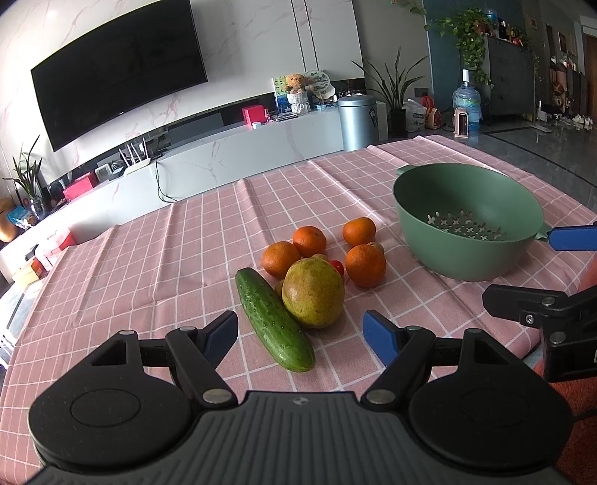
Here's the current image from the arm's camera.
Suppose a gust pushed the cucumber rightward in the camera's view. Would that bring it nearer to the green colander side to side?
yes
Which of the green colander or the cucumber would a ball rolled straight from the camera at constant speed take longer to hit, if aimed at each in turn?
the green colander
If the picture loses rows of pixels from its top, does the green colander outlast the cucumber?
no
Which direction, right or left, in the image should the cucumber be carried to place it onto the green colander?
right
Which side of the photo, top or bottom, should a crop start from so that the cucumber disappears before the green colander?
bottom
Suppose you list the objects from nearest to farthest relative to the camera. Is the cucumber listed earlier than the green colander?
yes
